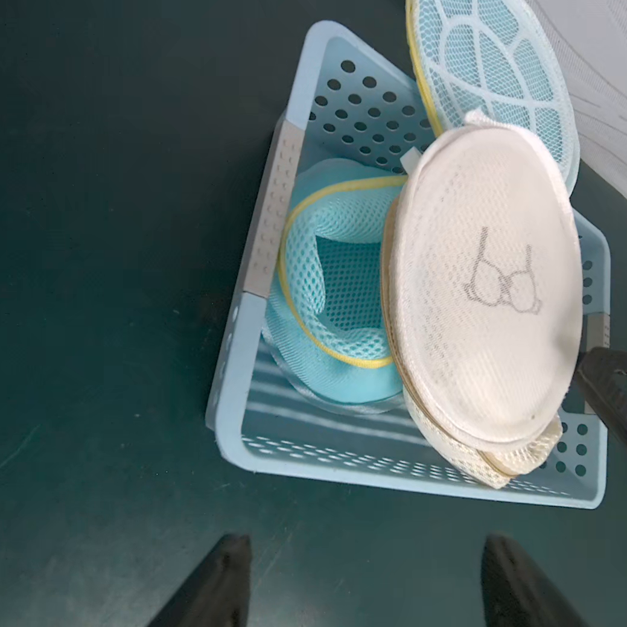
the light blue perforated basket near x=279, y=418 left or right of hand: left
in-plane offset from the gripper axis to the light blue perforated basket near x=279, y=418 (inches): 2.1 left and 2.9 down
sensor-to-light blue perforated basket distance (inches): 10.0
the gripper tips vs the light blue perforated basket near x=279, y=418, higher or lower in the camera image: lower
